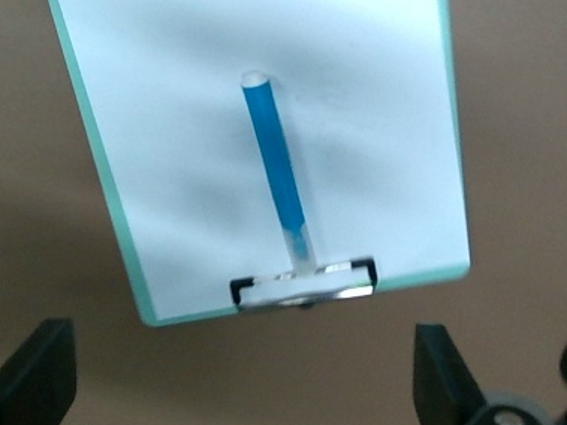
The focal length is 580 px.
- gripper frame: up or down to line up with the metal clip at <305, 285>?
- down
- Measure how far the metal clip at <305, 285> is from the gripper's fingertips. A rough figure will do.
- 22 centimeters
